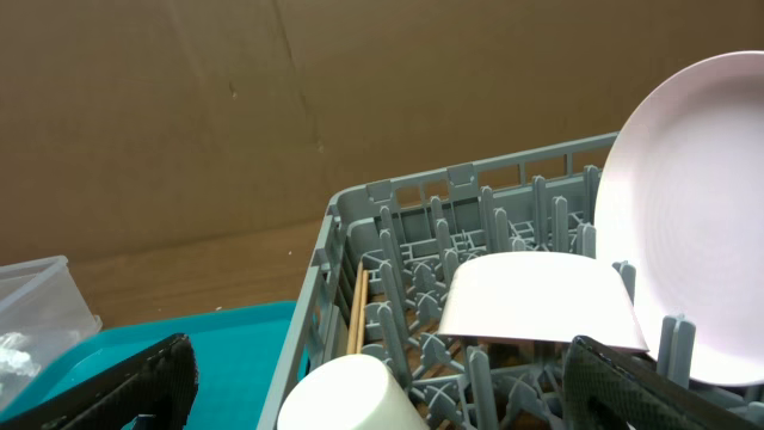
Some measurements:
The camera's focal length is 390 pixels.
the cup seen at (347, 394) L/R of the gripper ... left
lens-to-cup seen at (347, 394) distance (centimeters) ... 17.1
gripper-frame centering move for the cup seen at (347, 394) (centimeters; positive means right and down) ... [-1.4, 7.3]
